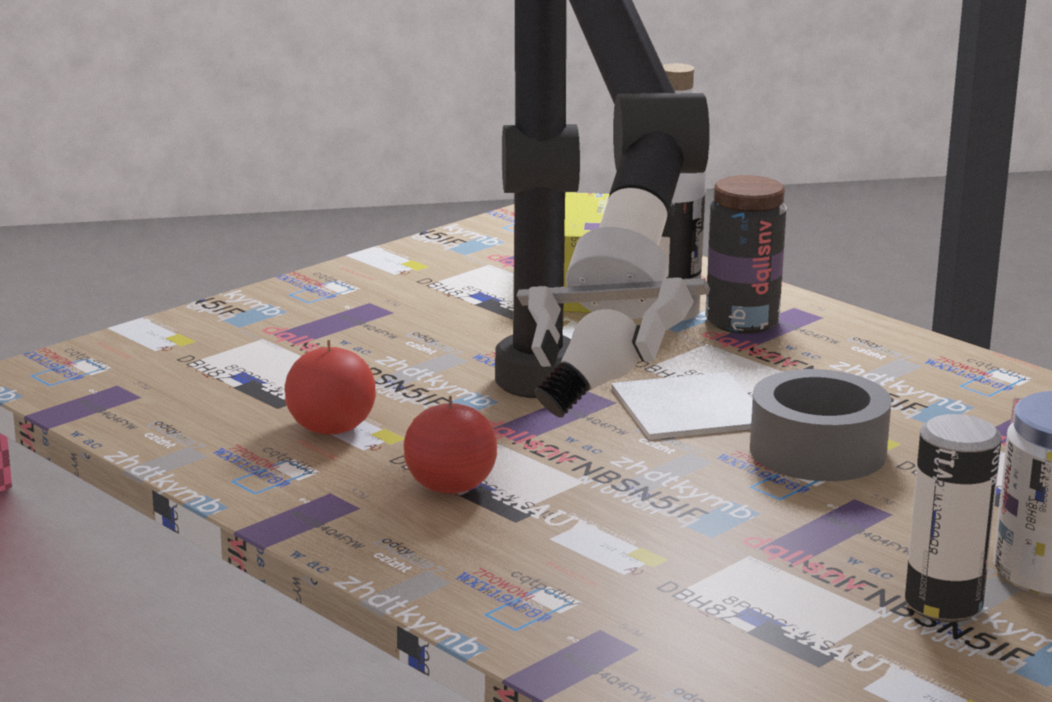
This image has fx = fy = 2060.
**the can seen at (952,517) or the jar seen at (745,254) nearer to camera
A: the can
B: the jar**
A: the can

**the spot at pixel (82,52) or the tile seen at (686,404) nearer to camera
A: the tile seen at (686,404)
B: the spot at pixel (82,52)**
A: the tile seen at (686,404)

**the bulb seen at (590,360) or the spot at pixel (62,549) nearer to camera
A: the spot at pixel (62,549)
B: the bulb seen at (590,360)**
B: the bulb seen at (590,360)

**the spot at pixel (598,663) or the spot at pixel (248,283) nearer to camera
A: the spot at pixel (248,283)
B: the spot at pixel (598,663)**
B: the spot at pixel (598,663)

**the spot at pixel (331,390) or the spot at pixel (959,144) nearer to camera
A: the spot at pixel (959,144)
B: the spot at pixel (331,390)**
B: the spot at pixel (331,390)

